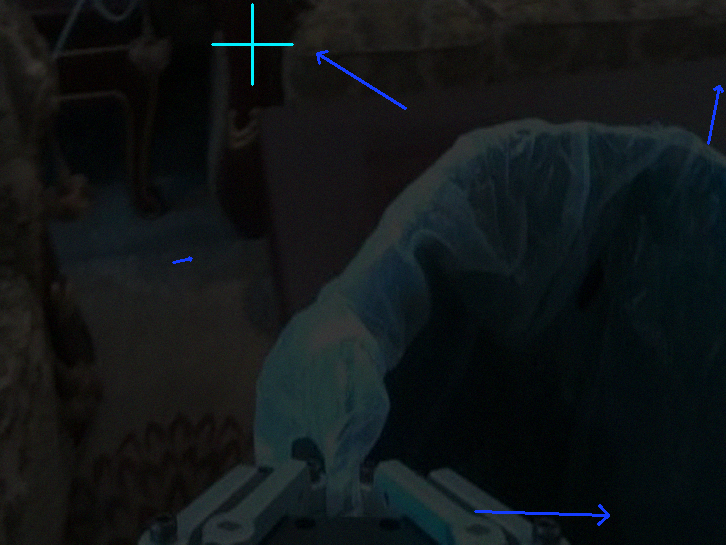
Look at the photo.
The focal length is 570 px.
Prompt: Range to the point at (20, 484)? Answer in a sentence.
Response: The camera sees the point at (20, 484) at a depth of 67.1 cm.

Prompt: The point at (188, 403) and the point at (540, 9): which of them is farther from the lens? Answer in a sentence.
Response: Of the point at (188, 403) and the point at (540, 9), the more distant from the viewpoint is the point at (540, 9).

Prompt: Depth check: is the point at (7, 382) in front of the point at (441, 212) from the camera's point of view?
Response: No.

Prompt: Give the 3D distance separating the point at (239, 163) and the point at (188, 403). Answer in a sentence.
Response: Measured in 3D, the distance from the point at (239, 163) to the point at (188, 403) is 48.5 cm.

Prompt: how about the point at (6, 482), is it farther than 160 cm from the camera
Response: No.

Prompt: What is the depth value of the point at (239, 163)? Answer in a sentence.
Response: Relative to the camera, the point at (239, 163) sits at a depth of 144.1 cm.

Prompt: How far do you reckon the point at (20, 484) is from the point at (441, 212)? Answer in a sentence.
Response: Between the point at (20, 484) and the point at (441, 212), the distance is 66.9 cm.

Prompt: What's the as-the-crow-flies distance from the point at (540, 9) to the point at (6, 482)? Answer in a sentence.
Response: The Euclidean distance from the point at (540, 9) to the point at (6, 482) measures 137.3 cm.

